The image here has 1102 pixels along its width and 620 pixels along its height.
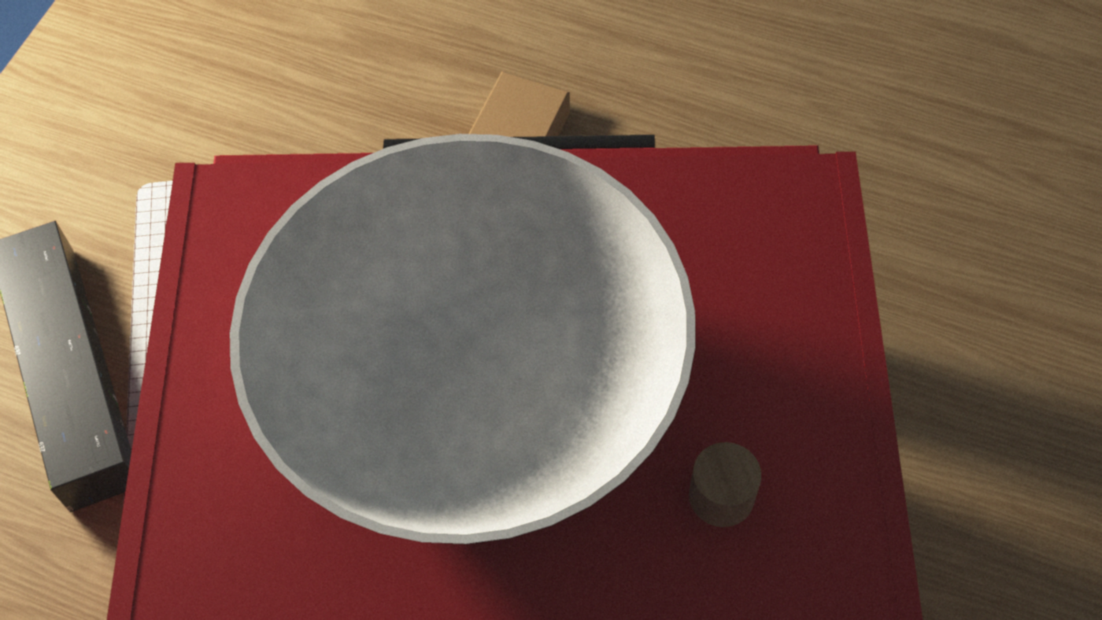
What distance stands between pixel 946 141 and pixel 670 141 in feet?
0.593

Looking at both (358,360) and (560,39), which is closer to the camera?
(358,360)

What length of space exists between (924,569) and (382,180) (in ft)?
1.384

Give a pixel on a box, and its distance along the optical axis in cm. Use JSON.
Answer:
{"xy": [63, 368], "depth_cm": 79.6}

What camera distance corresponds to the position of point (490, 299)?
514mm

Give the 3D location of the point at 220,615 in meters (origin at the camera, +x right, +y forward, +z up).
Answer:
(-0.110, 0.461, -0.102)

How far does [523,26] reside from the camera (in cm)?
96.3

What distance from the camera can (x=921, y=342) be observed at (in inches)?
32.94

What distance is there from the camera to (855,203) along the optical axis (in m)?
0.536

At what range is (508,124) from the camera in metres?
0.890

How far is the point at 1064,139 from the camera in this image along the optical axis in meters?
0.908

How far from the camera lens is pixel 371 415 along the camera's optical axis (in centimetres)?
49.1

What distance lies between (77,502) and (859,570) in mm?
489

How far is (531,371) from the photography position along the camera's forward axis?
499mm

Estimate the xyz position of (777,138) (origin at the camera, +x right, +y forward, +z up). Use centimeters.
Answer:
(14.9, 91.3, 11.3)

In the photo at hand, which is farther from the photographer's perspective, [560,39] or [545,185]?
[560,39]

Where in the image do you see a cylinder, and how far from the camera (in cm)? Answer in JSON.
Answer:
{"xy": [724, 484], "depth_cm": 45.9}

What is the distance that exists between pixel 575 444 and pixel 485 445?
0.105ft
